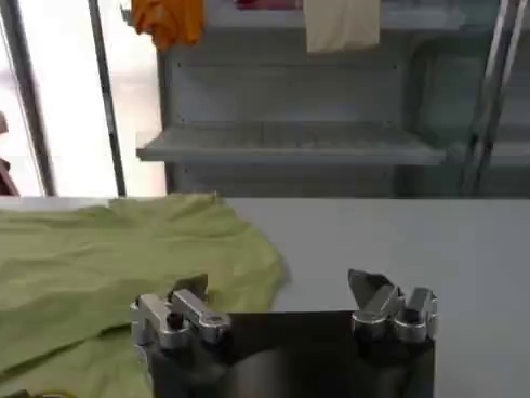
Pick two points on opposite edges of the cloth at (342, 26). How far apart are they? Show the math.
True size ~ 18.8 cm
Opposite edges: (306, 26), (379, 26)
Size in pixels = 379 - 306 = 73 px
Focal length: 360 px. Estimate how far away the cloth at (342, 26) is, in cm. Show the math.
Distance from the camera = focal length * true size / size in pixels = 360 * 18.8 / 73 = 92.7 cm
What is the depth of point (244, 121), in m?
1.384
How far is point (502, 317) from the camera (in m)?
0.290
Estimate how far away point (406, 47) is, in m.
1.274
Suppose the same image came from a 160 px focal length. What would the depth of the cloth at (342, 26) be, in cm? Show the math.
Distance from the camera = focal length * true size / size in pixels = 160 * 18.8 / 73 = 41.2 cm
